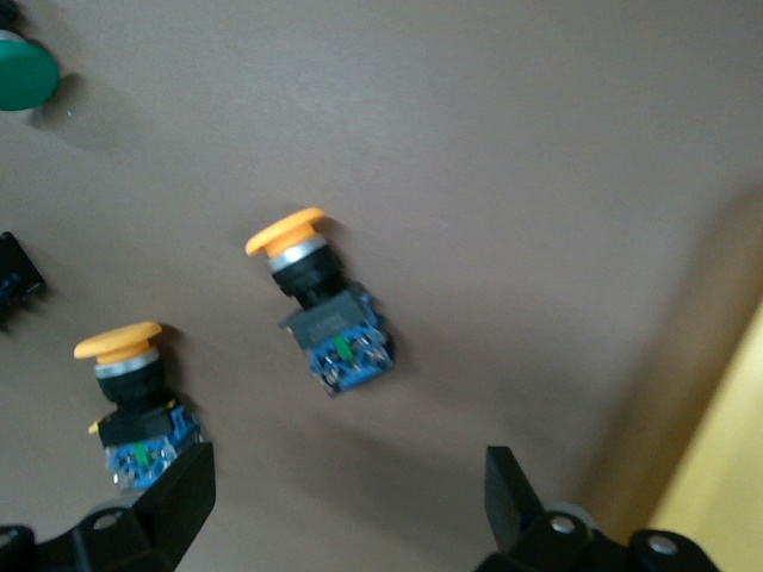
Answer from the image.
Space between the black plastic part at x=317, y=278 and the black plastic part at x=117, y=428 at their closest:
86 millimetres
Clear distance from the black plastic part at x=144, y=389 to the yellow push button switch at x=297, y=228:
72 millimetres
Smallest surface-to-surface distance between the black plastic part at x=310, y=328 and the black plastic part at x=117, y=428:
75 millimetres
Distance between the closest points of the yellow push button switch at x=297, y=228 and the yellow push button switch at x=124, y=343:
64 millimetres
